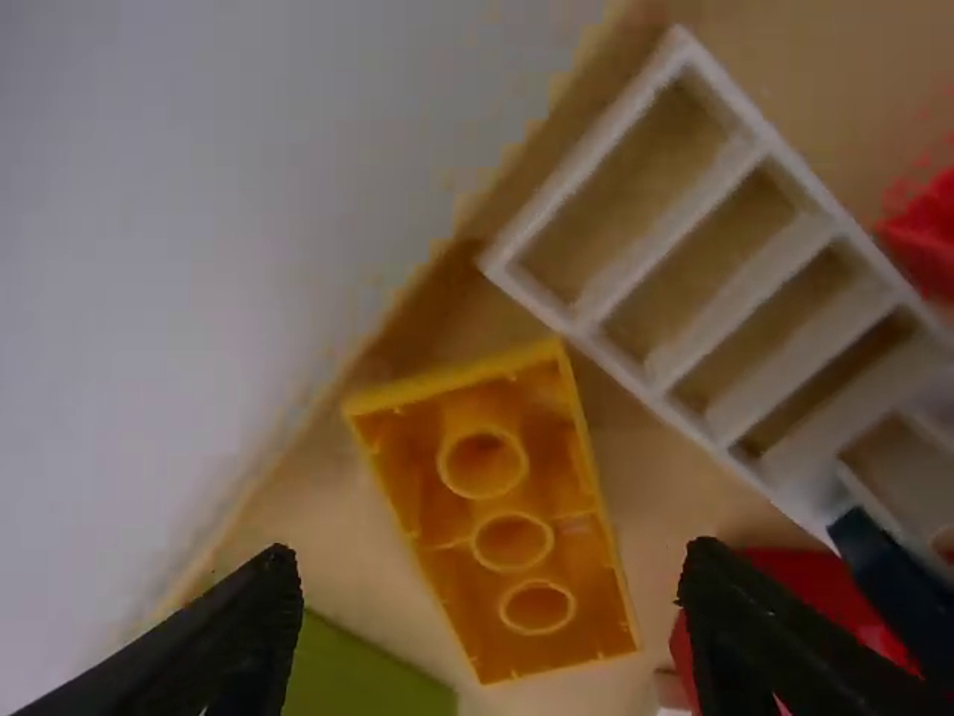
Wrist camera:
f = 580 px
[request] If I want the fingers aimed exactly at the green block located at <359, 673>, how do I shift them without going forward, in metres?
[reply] left: 0.031 / down: 0.051
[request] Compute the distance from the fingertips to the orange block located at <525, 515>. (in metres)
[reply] 0.011
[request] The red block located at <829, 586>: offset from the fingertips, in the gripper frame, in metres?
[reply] right: 0.073 / down: 0.025 / forward: 0.020
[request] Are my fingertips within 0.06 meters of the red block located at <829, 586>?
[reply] no
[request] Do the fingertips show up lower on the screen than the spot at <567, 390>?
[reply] yes
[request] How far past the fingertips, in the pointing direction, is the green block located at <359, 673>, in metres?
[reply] 0.019
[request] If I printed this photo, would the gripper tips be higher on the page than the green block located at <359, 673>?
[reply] yes
